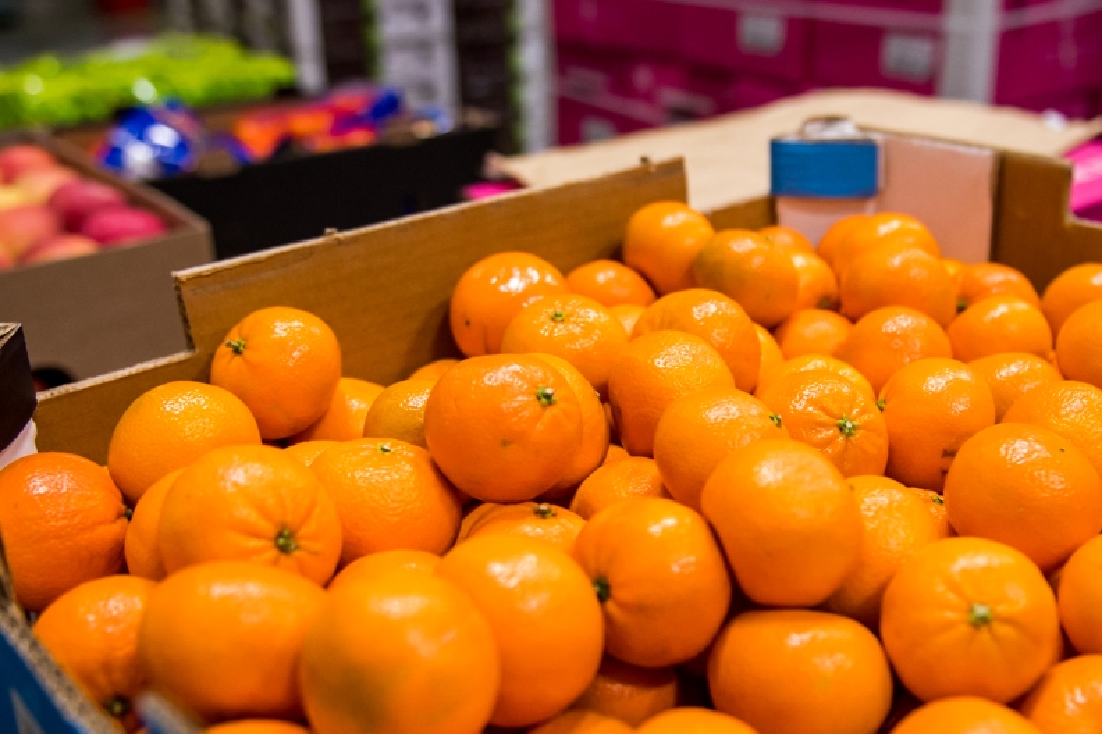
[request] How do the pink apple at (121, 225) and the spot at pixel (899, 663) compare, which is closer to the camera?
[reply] spot at pixel (899, 663)
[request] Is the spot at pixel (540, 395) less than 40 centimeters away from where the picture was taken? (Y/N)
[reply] N
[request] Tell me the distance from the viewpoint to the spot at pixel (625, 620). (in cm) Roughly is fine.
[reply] 85
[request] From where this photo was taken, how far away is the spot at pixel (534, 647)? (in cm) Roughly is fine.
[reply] 82
